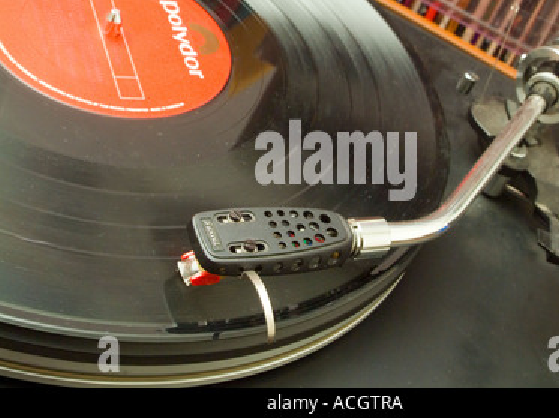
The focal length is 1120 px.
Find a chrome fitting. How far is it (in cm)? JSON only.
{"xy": [369, 238], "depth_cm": 50.3}
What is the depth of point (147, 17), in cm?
63.2
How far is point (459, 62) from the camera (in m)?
0.747
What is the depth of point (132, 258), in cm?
49.7
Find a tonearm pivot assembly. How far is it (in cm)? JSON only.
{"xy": [376, 235], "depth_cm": 50.4}
